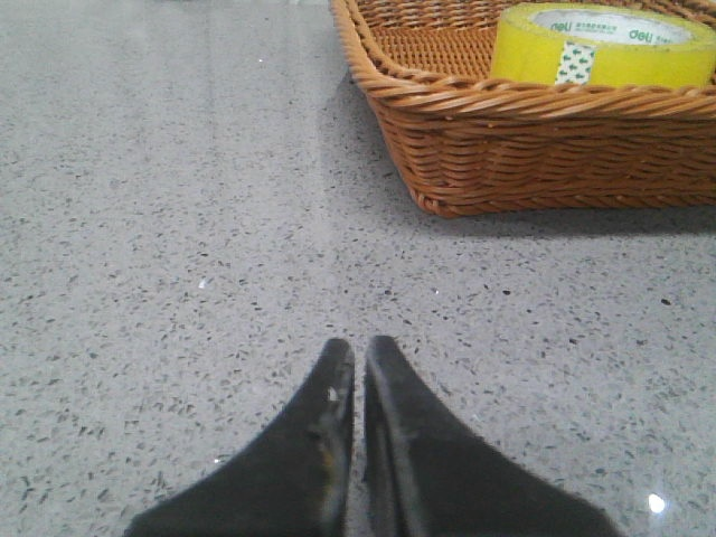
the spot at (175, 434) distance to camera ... 15.2 cm
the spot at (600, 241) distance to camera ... 23.7 cm
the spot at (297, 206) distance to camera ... 25.2 cm
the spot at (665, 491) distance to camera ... 14.3 cm
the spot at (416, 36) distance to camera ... 45.1 cm
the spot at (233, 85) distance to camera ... 37.8 cm
